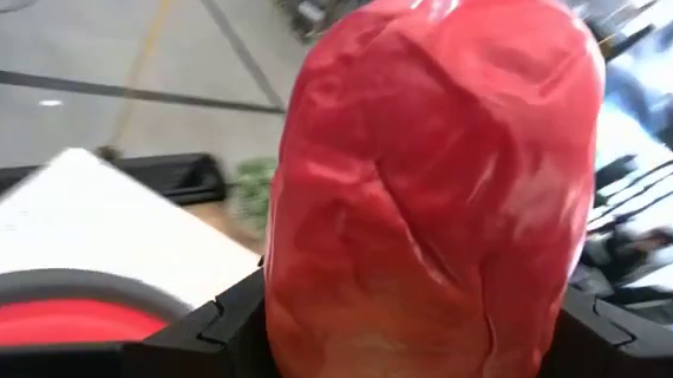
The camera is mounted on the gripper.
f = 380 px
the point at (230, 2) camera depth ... 135.4 inches
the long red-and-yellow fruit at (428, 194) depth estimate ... 2.4 inches
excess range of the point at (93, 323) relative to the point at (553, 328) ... 5.9 inches
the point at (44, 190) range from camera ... 12.1 inches
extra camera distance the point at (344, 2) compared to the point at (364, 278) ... 172.0 inches
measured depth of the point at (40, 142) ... 55.4 inches
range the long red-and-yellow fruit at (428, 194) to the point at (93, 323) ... 9.0 inches
